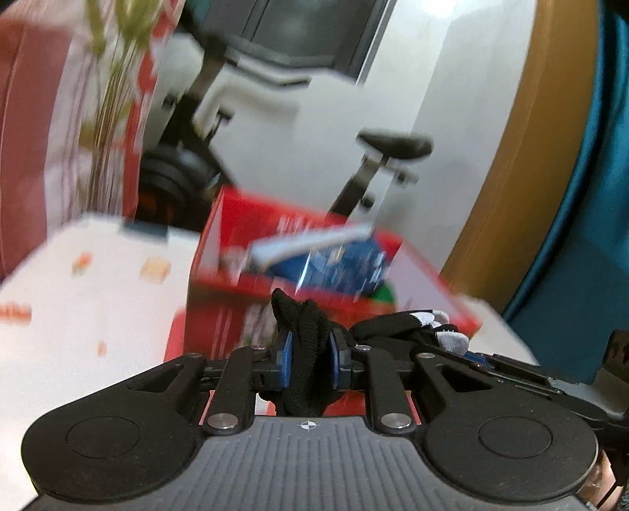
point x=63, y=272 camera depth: 0.28 m.
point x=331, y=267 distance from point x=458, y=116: 0.80 m.
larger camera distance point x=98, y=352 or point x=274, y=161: Point x=274, y=161.
